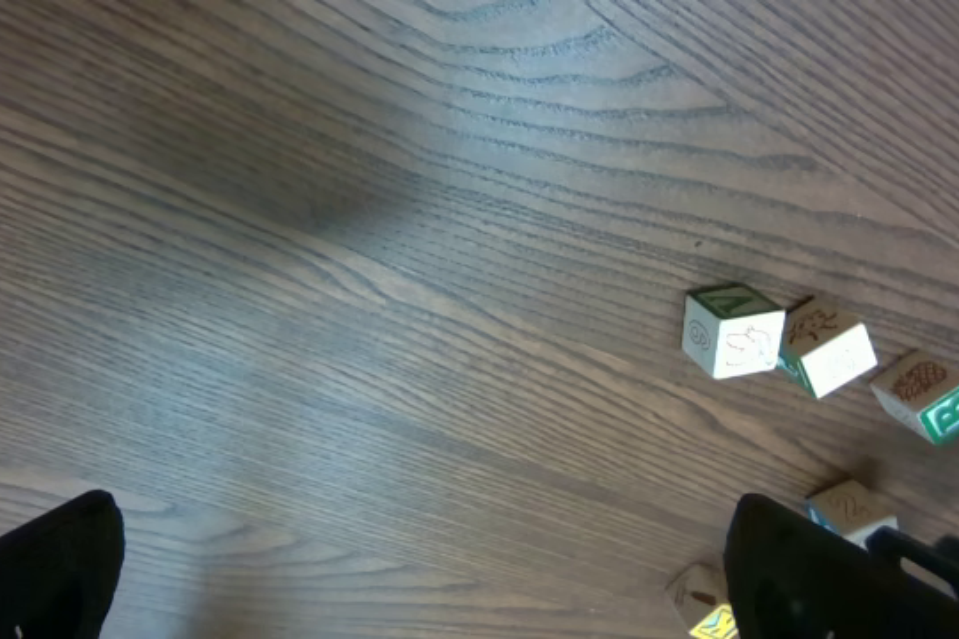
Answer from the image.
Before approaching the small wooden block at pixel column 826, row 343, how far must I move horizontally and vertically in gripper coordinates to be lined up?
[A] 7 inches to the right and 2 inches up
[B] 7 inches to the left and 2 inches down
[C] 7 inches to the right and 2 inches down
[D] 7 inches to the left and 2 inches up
C
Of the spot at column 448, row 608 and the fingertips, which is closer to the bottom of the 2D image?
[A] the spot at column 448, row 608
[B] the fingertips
A
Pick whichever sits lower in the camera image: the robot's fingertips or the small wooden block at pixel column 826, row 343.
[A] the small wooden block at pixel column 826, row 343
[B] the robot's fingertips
B
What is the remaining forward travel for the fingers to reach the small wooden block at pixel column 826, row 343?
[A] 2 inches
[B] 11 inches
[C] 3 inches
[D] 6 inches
D
